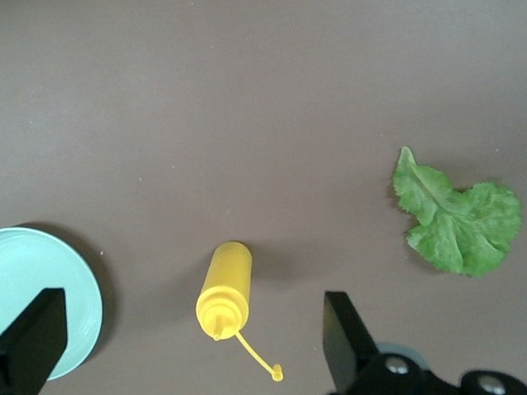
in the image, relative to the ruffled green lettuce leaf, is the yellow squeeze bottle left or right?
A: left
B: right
A: left
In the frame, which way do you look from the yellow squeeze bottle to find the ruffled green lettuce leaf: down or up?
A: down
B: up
B: up
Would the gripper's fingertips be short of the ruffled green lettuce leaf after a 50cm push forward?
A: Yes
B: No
B: No
